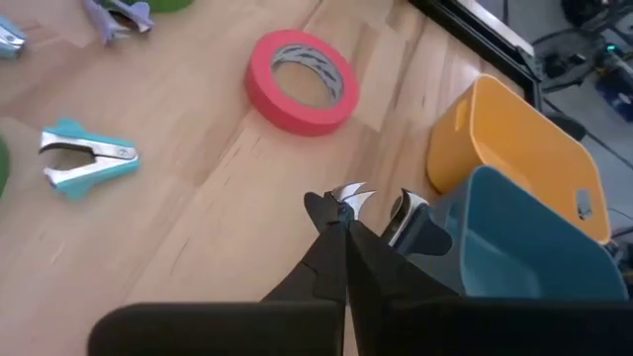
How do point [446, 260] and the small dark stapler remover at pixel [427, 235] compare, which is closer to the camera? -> It looks like the small dark stapler remover at pixel [427, 235] is nearer.
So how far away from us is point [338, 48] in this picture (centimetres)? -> About 40.4 centimetres from the camera.
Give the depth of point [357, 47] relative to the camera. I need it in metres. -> Roughly 0.422 metres from the viewpoint.
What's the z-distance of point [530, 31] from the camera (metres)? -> Roughly 3.222 metres from the viewpoint.
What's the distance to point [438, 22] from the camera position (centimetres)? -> Point [438, 22] sits about 55.1 centimetres away.
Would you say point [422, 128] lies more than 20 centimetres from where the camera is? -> Yes.
